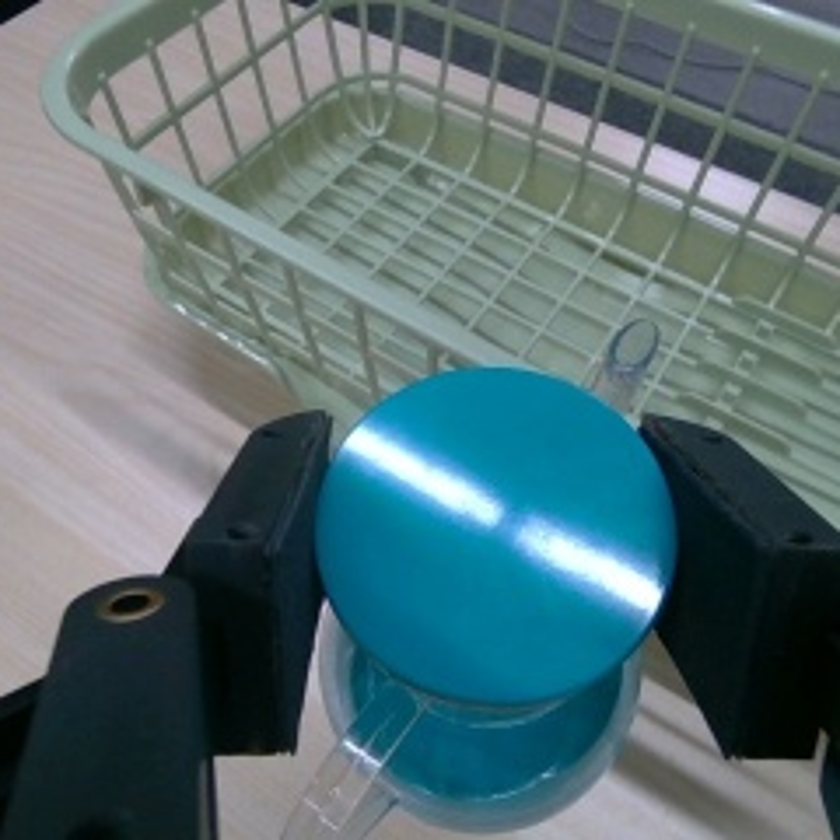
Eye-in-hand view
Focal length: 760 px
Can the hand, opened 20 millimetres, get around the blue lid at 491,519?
No
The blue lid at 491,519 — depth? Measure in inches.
3.1 inches
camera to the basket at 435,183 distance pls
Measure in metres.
0.435 metres
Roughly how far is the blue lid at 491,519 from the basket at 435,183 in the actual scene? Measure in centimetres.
38.5 centimetres
